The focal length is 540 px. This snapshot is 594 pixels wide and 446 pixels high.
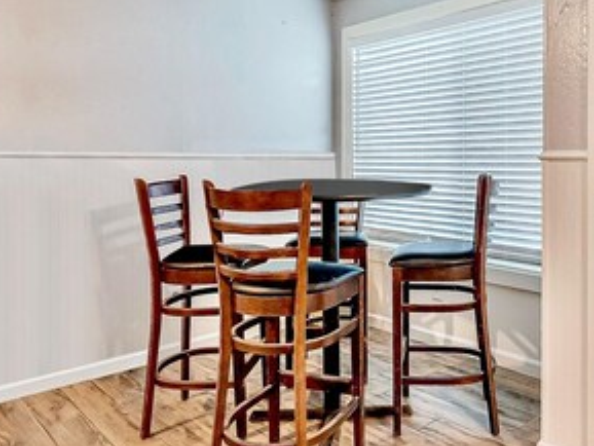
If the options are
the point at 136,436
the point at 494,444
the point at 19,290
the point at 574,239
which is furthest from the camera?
the point at 19,290

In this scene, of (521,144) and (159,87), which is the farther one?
(159,87)

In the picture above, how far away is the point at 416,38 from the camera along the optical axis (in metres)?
3.45

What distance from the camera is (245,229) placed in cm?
186

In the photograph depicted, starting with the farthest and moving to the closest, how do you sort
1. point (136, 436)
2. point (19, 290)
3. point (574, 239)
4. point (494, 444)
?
1. point (19, 290)
2. point (136, 436)
3. point (494, 444)
4. point (574, 239)

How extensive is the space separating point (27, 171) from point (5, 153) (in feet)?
0.42

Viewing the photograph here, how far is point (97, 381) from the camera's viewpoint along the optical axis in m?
3.32

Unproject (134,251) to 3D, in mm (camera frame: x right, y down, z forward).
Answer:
(-847, 139, 3400)

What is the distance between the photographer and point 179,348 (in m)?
3.59

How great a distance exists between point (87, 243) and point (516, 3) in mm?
2692

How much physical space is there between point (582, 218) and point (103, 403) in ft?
7.94

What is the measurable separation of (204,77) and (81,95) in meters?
0.71

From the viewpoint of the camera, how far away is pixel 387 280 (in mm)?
3770

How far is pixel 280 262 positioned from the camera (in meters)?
2.01

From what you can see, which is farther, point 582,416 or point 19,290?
point 19,290

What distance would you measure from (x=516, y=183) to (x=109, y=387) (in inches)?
95.1

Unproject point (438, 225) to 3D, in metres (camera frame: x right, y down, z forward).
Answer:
(0.95, 0.01, 3.44)

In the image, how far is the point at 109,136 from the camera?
11.1 feet

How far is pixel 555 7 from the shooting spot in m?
1.81

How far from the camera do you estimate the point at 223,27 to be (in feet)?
12.0

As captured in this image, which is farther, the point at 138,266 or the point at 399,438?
the point at 138,266

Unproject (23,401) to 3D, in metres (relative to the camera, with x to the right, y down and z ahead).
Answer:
(-1.24, 0.84, 3.13)

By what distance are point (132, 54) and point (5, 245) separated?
1205mm
